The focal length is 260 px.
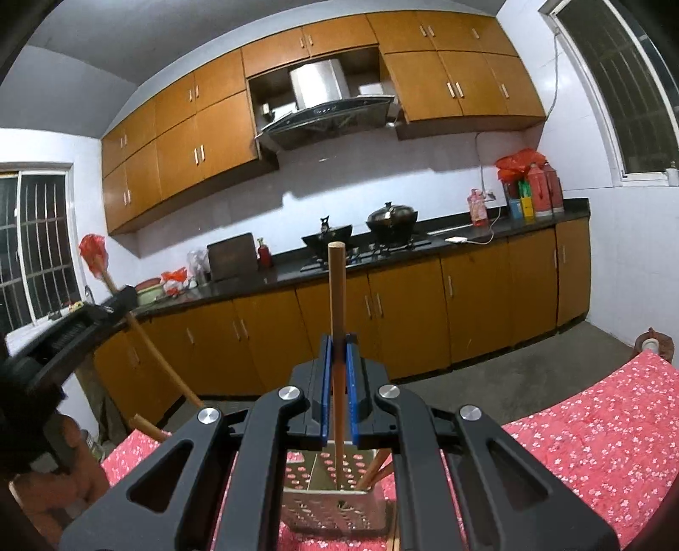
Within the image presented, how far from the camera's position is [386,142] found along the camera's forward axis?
1.665 m

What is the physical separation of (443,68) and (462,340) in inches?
66.60

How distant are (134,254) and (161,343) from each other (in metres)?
1.103

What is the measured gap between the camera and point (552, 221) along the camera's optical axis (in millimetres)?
1129

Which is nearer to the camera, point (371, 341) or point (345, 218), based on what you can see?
point (371, 341)

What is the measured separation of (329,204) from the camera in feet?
5.852

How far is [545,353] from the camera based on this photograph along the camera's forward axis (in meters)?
1.156

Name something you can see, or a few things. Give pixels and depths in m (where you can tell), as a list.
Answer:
- red floral tablecloth [594, 441]
- pale perforated holder [335, 505]
- range hood [327, 110]: 1.250 m

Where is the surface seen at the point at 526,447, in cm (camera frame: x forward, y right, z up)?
(24.2, 26.9, -24.8)

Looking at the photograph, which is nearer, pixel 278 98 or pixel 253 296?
pixel 253 296

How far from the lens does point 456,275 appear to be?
4.072 feet

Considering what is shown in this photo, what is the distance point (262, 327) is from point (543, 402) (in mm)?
1525

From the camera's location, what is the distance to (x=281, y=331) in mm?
1383

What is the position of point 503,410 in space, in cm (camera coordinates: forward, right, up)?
(92.3, 76.9, -62.8)

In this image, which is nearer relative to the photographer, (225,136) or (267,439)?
(267,439)

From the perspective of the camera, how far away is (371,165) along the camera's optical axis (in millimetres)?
1706

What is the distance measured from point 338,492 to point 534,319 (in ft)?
5.290

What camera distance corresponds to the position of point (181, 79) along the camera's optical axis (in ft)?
4.269
